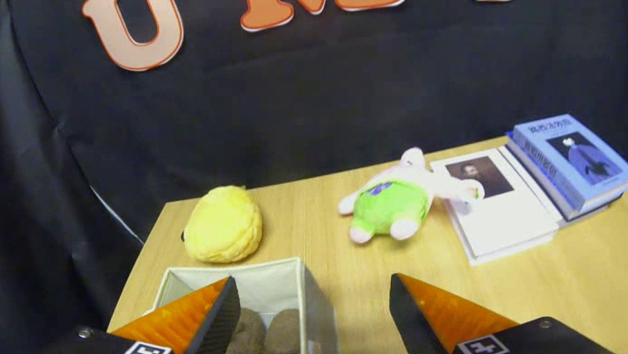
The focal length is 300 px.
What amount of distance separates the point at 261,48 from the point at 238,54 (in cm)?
5.5

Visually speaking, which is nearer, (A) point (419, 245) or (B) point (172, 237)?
(A) point (419, 245)

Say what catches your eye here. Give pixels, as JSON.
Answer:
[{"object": "table", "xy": [586, 283]}]

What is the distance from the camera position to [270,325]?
38.0cm

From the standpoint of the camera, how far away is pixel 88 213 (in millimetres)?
826

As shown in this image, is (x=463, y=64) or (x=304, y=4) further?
(x=463, y=64)

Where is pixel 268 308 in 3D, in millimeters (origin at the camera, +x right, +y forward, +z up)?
(-64, 389, -217)

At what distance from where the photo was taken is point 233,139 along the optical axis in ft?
2.494

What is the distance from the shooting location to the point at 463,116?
681mm

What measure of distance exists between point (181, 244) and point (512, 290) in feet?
2.200

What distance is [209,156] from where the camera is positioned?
0.803 metres

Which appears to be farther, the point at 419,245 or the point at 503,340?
the point at 419,245

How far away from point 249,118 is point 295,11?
1.048ft

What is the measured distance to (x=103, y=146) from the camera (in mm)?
790

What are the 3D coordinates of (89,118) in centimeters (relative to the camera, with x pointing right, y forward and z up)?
(-70.4, 72.4, 19.5)

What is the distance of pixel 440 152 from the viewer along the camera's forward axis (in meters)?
0.676

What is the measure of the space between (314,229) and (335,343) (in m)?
0.271

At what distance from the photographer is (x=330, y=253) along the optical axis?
51.7cm
